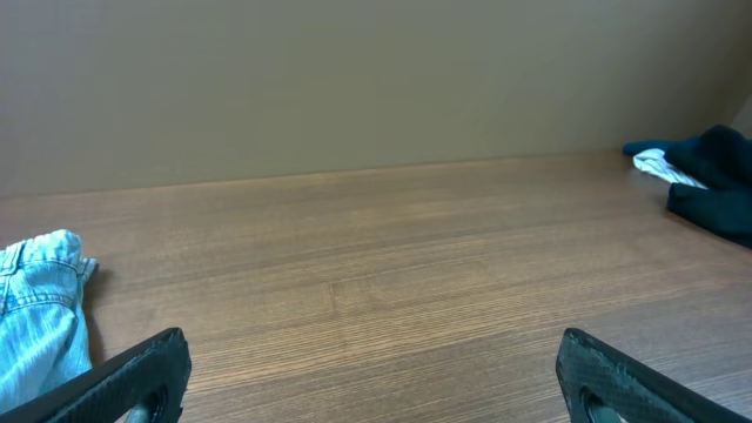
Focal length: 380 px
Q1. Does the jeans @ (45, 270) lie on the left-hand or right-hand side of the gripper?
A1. left

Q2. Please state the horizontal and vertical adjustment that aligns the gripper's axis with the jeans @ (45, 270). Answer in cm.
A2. left: 27.4 centimeters and down: 10.8 centimeters

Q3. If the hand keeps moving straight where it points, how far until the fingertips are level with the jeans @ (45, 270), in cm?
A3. about 18.7 centimeters

